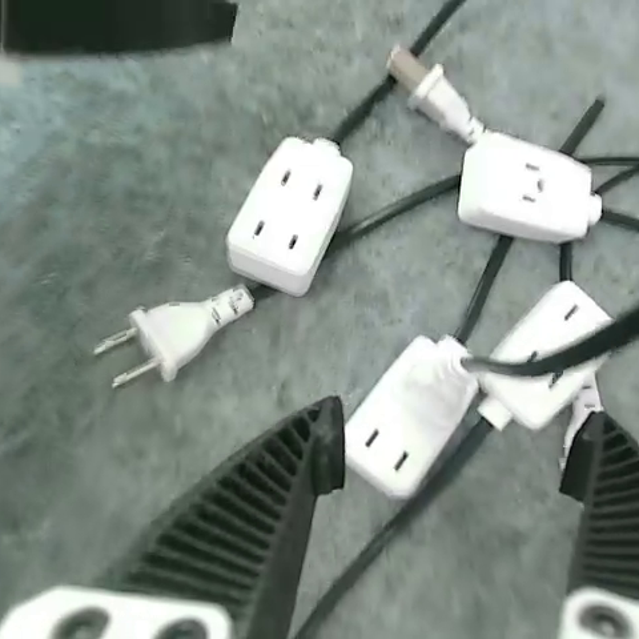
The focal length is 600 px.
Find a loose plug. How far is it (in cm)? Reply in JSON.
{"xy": [176, 334], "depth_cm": 19.8}
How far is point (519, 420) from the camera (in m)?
0.215
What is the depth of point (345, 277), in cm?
22.7
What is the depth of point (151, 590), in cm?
8.0
